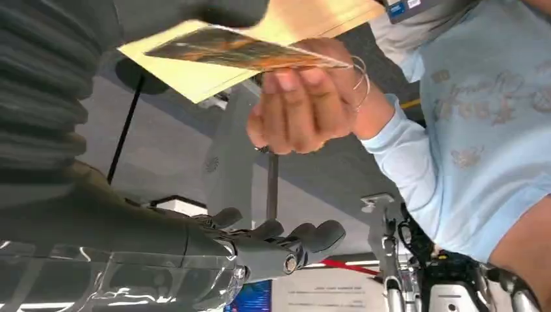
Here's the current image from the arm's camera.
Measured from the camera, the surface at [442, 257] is 155cm away.
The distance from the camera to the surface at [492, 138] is 48cm.
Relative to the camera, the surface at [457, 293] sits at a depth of 144cm.
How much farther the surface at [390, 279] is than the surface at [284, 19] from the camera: 123cm.
